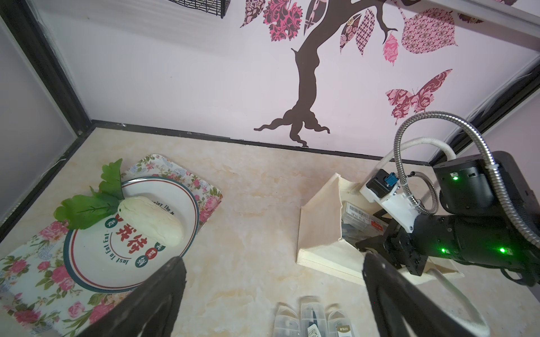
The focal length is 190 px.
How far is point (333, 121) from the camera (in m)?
0.605
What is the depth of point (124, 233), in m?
0.336
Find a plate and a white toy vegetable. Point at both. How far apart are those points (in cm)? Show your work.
Plate: pixel (111, 257), depth ~ 31.0 cm
White toy vegetable: pixel (141, 213), depth ~ 32.1 cm
Offset in the image plane ~ 7.8 cm
Depth offset = 32.1 - 31.0 = 1.1 cm
Total distance = sqrt(offset in the image plane**2 + depth offset**2) = sqrt(7.8**2 + 1.1**2) = 7.9 cm
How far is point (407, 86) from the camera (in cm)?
55.3
